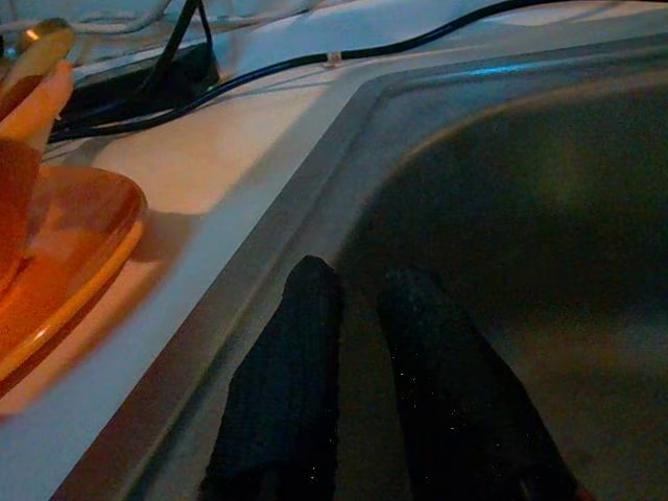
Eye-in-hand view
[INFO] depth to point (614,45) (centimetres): 20
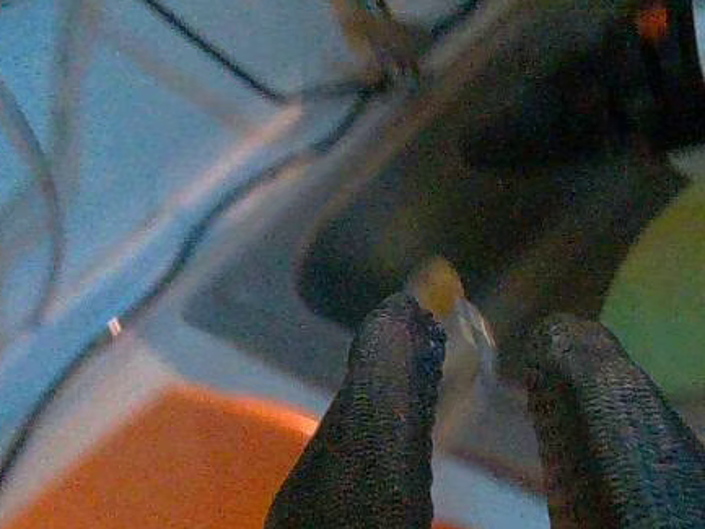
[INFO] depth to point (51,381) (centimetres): 45
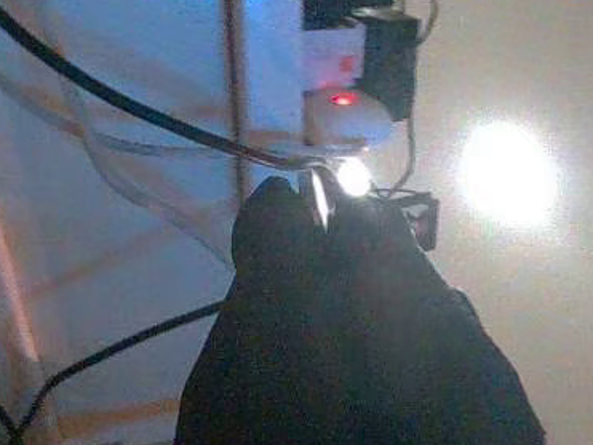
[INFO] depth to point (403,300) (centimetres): 7
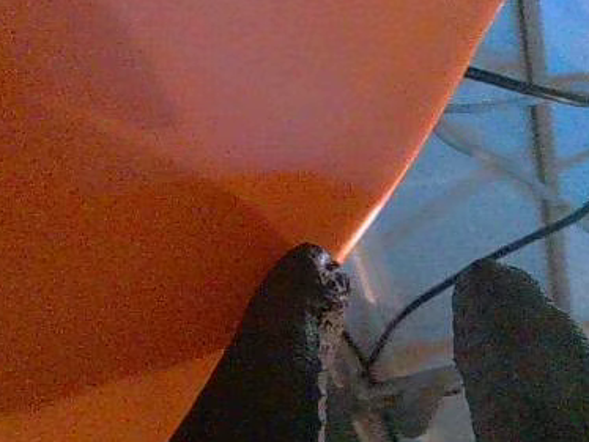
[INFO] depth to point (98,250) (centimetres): 9
